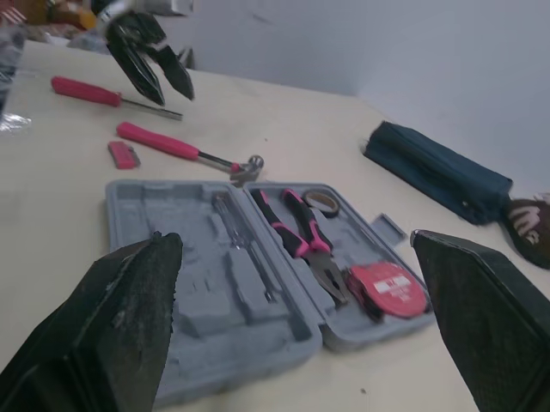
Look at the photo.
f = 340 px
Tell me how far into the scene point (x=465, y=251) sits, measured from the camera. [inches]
Close to 2.9 in.
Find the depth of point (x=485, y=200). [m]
The camera is 0.476 m from point (x=485, y=200).
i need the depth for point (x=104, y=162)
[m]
Close to 0.346 m.
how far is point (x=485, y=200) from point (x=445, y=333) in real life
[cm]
Looks like 47.3 cm.
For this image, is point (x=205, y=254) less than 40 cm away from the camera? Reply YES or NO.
YES
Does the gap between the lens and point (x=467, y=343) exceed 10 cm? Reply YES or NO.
NO
